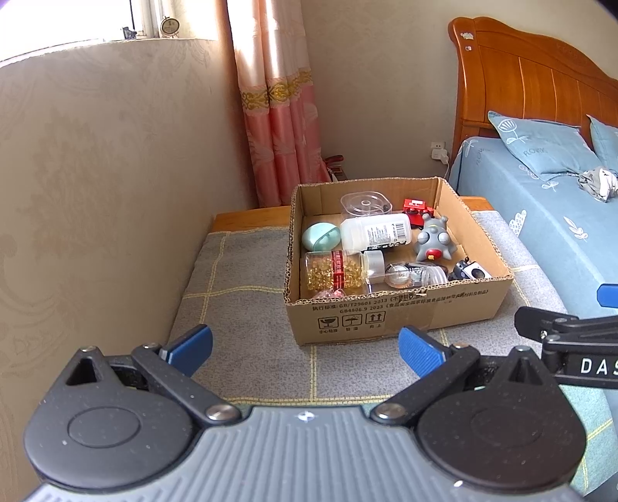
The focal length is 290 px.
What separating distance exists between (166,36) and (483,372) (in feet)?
2.195

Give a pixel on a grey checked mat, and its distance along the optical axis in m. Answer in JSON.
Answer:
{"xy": [247, 309], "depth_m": 0.361}

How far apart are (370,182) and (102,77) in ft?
1.353

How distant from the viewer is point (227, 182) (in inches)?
25.47

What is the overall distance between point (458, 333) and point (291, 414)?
0.312m

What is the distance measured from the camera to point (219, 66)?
1.852 ft

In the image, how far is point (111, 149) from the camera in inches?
9.52

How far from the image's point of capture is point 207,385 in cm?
28.7

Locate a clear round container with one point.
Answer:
(365,203)

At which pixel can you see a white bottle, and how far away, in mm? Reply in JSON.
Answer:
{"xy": [375, 232], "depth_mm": 351}

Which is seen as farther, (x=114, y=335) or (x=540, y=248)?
(x=540, y=248)

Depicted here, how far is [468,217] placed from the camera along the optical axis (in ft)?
1.176

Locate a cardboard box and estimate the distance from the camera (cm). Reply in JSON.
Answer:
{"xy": [394, 313], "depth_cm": 28.1}

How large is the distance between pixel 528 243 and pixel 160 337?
101.9cm

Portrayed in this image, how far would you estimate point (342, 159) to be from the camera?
138.4 centimetres

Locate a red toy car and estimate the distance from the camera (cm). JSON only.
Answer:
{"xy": [417, 209], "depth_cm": 43.0}

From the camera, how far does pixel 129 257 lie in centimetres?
28.2

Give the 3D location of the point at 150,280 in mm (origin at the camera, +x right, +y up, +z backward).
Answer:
(-194, -27, -324)

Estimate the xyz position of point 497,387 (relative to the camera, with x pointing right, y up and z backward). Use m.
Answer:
(0.052, -0.035, -0.060)

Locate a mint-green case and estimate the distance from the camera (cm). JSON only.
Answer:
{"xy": [321, 238], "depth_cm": 40.2}

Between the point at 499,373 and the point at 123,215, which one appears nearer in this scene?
the point at 499,373

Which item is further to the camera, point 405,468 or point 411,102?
point 411,102

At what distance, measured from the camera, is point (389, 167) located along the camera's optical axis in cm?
145.7
